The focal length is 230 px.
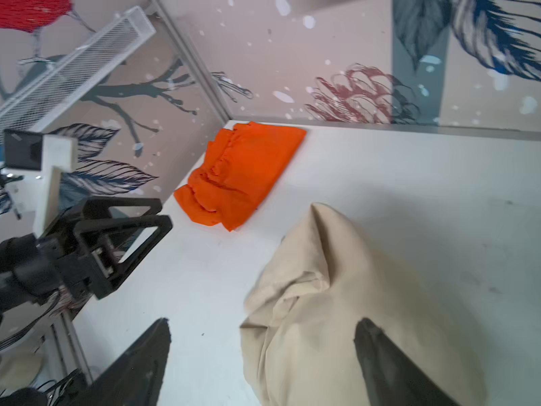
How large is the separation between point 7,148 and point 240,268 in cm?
35.2

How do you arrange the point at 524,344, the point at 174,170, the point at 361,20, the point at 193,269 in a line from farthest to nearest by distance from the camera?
the point at 174,170, the point at 193,269, the point at 361,20, the point at 524,344

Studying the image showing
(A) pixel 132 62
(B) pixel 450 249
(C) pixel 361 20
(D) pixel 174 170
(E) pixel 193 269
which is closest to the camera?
(B) pixel 450 249

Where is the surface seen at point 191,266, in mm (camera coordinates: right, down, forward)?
(-177, 132, 506)

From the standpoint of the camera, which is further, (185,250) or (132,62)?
(132,62)

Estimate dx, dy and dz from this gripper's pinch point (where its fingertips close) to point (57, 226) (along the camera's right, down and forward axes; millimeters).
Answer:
(-197, -29, 113)

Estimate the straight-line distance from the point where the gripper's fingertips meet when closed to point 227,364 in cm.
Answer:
33.7

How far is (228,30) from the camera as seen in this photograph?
0.566 m

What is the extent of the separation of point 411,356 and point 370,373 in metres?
0.160

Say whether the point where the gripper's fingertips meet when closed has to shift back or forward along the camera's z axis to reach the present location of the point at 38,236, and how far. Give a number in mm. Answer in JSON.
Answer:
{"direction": "forward", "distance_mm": 104}

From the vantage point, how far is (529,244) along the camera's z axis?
0.298 meters

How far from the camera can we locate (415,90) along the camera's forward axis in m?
0.446

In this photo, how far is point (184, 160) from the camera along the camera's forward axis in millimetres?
770

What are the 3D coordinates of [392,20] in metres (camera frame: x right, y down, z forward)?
(0.204, -0.287, 0.385)

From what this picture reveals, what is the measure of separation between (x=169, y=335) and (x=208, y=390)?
34.6 cm

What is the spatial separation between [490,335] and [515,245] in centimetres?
11.5

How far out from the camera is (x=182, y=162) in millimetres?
767

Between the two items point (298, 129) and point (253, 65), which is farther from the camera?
point (253, 65)

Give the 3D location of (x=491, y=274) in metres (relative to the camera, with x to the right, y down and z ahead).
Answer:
(0.279, 0.084, 0.298)

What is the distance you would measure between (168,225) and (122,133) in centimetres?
52.0

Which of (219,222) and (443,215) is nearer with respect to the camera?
(443,215)

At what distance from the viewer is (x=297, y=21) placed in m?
0.465

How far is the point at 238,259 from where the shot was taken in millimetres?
465

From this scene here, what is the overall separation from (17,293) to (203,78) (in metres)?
0.692

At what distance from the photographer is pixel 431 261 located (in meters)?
0.331

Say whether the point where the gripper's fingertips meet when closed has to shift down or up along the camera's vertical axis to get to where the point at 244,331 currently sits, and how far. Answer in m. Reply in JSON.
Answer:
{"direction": "down", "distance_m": 0.146}

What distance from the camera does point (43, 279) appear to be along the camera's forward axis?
0.204 metres
